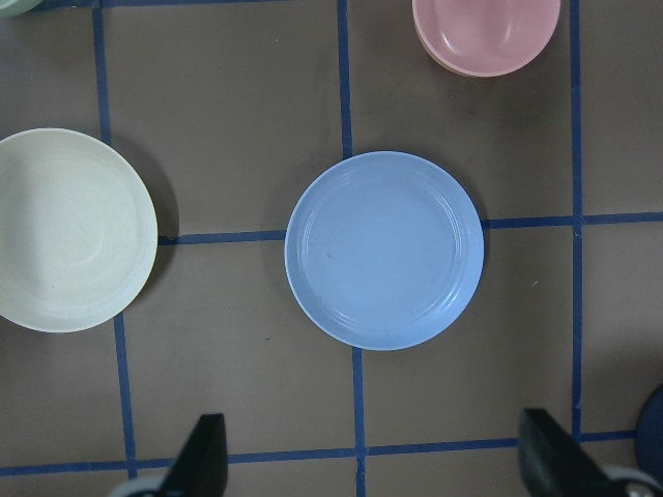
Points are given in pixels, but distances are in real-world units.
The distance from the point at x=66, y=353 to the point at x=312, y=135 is 34.4 cm.
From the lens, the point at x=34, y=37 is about 47.7 cm away.
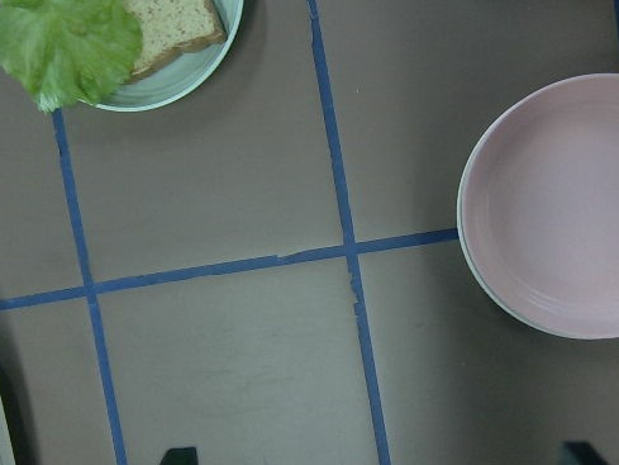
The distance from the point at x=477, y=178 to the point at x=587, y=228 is 10.1 cm.
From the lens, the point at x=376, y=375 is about 50.7 cm away.
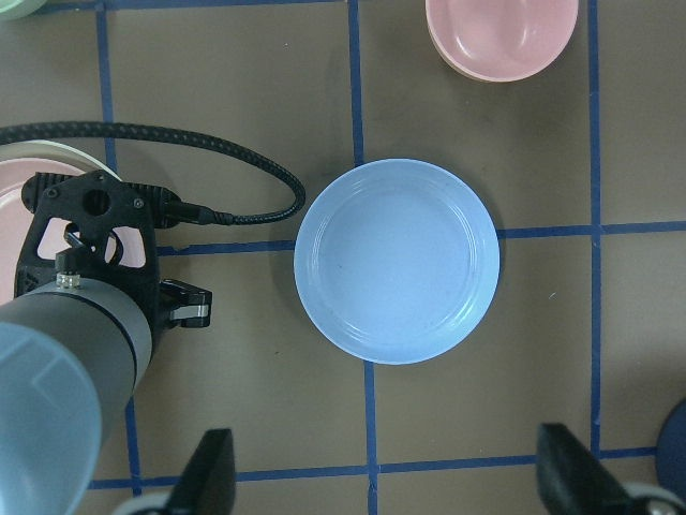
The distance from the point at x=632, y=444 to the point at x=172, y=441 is 48.6 cm.
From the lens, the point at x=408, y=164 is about 47.9 cm away.
